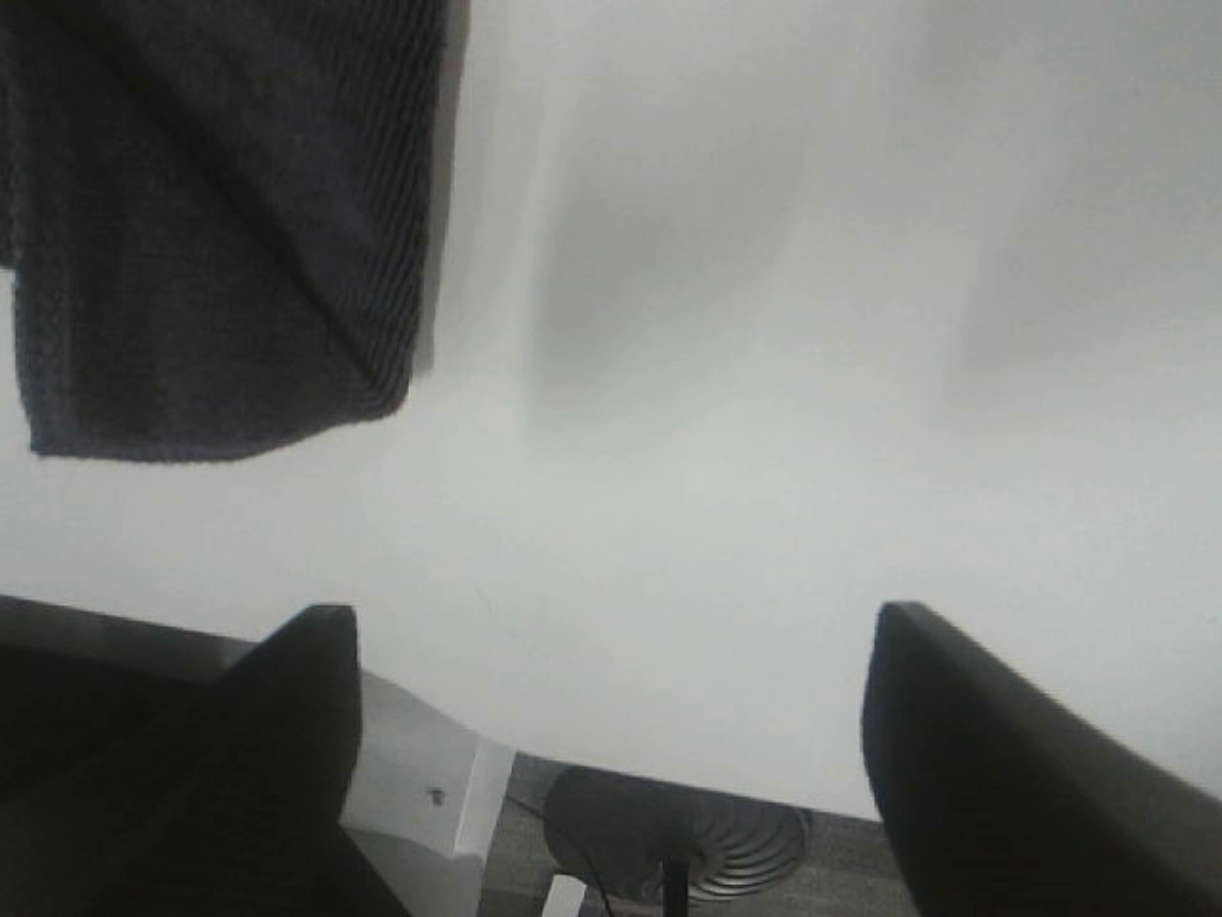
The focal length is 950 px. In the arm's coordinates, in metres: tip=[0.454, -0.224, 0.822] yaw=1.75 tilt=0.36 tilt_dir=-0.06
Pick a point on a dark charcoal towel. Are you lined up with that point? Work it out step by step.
Dark charcoal towel: at (214, 167)
Going straight down, the gripper lands at: (642, 338)
Error right in the image ~ -0.068 m
Error up in the image ~ 0.032 m
Image right, in the arm's axes = (cos(yaw), sin(yaw)) = (cos(1.75), sin(1.75)) = (-0.178, 0.984)
Image up, in the arm's axes = (-sin(yaw), cos(yaw)) = (-0.984, -0.178)
Move = error right * image right + error up * image up = -0.068 * (-0.178, 0.984) + 0.032 * (-0.984, -0.178) = (-0.019, -0.073) m
Target = tip + move = (0.454, -0.224) + (-0.019, -0.073) = (0.435, -0.297) m
Distance to move = sqrt((-0.019)**2 + (-0.073)**2) = 0.075 m
Lined up (within 0.02 m)? 0.075 >= 0.02, so no
